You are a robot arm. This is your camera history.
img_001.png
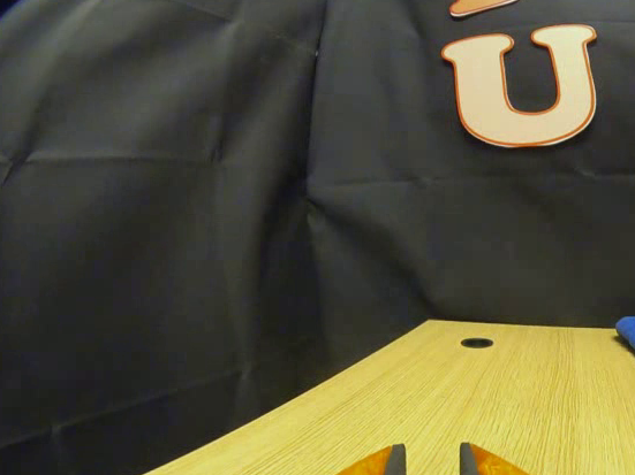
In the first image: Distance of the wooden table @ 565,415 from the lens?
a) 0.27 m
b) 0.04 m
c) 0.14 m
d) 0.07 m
a
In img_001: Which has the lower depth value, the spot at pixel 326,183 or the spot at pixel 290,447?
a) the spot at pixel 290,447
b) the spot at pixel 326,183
a
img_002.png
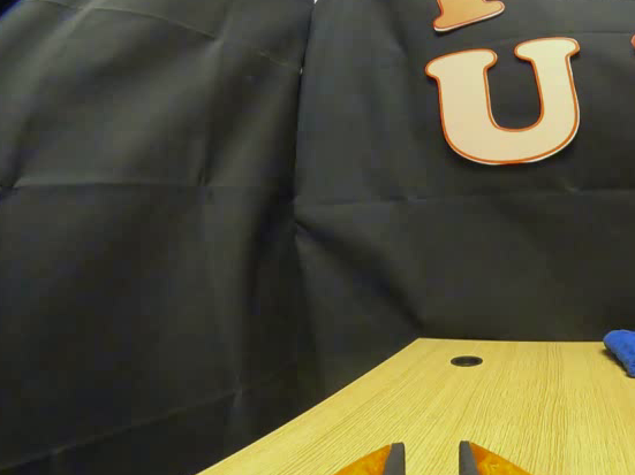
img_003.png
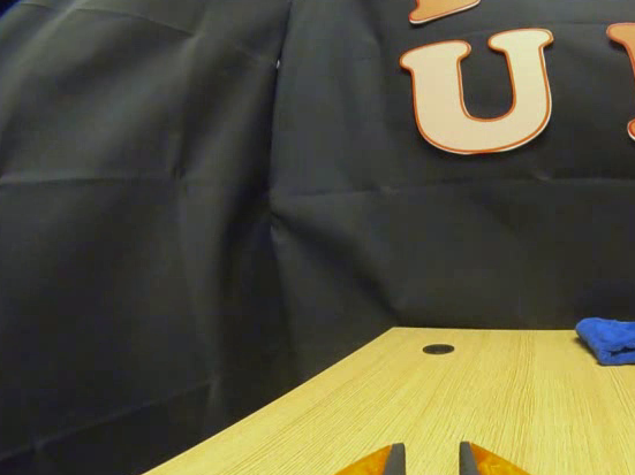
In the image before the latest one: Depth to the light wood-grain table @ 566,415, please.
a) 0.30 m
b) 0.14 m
a
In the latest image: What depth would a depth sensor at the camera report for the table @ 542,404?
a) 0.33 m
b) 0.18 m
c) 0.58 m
a
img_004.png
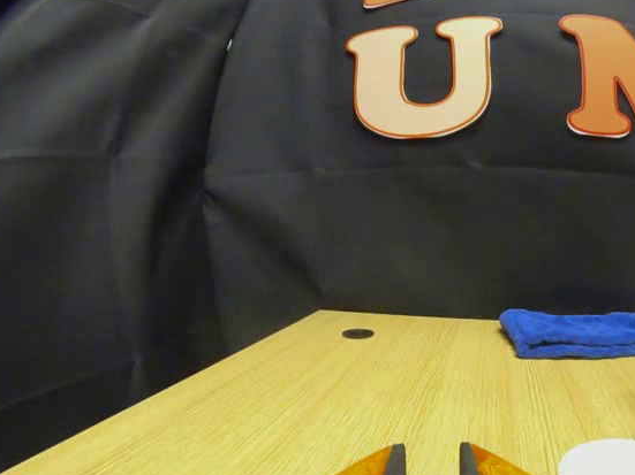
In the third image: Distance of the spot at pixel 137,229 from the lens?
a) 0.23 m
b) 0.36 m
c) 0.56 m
c
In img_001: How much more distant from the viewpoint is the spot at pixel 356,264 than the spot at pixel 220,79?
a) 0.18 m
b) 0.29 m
a
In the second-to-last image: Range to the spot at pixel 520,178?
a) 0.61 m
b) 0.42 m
a
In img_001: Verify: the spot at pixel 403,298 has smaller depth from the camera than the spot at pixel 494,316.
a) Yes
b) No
b
